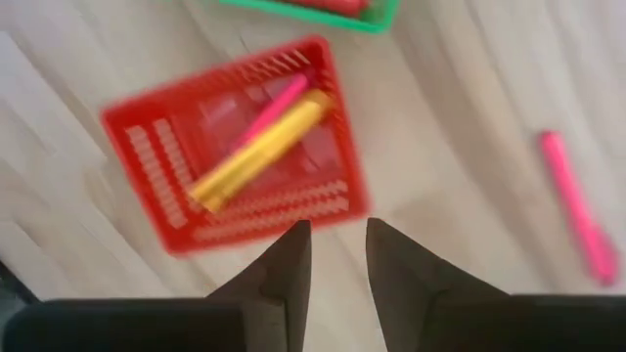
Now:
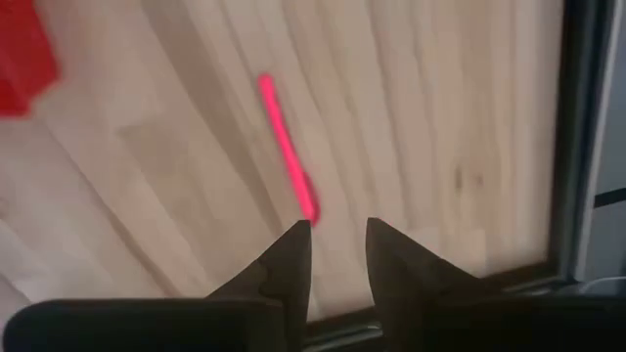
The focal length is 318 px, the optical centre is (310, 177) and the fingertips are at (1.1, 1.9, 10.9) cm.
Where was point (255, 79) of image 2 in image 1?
[533, 138]
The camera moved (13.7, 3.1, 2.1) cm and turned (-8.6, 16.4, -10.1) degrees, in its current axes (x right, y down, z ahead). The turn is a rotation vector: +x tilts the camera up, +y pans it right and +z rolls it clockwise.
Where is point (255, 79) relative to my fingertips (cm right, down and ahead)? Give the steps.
Same point in image 1: (533, 138)
Lens distortion: small
Corrected for the turn = (533, 138) rotated by (8.6, -16.4, 10.1) degrees = (427, 125)
Disparity in x = 427 - 255 = 172 px
Pixels from centre = 427 - 310 = 117 px
Depth = (focal length · move right - pixels from centre · move ahead) / disparity = (318 · 13.7 - 117 · 2.1) / 172 = (4356.6 - 245.7) / 172 = 4110.9 / 172 = 23.9 cm
Right of the camera = (x - centre x) · depth / focal length = (255 - 310) · 23.9 / 318 = -4.1 cm
Down from the camera = (y - centre y) · depth / focal length = (79 - 177) · 23.9 / 318 = -7.4 cm
From the fingertips = (right, down, depth) - fingertips = (-4.1, -7.4, 23.9) - (1.1, 1.9, 10.9) = (-5.2, -9.3, 13.0) cm
Between the fingers? no
